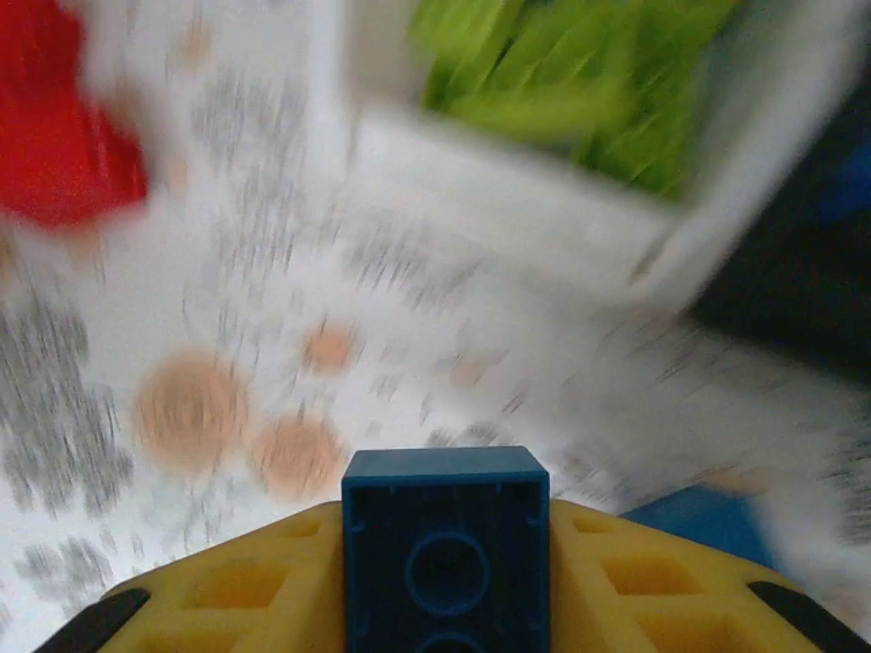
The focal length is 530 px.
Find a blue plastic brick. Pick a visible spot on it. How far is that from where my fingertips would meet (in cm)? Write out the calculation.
Where the fingertips would meet: pixel (446, 528), depth ≈ 9.3 cm
Blue plastic brick: pixel (445, 527), depth ≈ 8.2 cm
Forward = object depth - fingertip depth = 8.2 - 9.3 = -1.1 cm
Right of the fingertips ≈ 0.0 cm
Down from the fingertips ≈ -0.4 cm
Total distance = √(forward² + right² + down²) = √((-1.1)² + 0.0² + (-0.4)²) = 1.2 cm
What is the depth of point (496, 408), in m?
0.177
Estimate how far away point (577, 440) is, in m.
0.174
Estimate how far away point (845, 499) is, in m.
0.165
